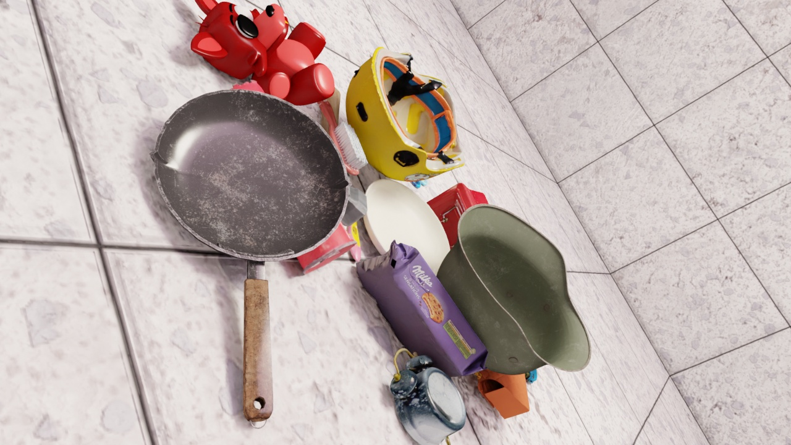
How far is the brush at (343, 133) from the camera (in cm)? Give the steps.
Opposite edges: (321, 101), (357, 174)
Real size across the view ≈ 12.1 cm
Size in pixels = √((357 − 321)² + (174 − 101)²) = 81 px
Focal length ≈ 570 px
Distance from the camera = focal length × real size / size in pixels = 570 × 12.1 / 81 = 85.1 cm
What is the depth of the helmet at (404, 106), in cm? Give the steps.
Opposite edges: (404, 53), (404, 181)
Real size across the view ≈ 20.9 cm
Size in pixels = 181 − 53 = 128 px
Distance from the camera = focal length × real size / size in pixels = 570 × 20.9 / 128 = 93.1 cm
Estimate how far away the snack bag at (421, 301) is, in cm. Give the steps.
Opposite edges: (390, 244), (478, 371)
Real size across the view ≈ 20.7 cm
Size in pixels = √((478 − 390)² + (371 − 244)²) = 155 px
Distance from the camera = focal length × real size / size in pixels = 570 × 20.7 / 155 = 76.1 cm
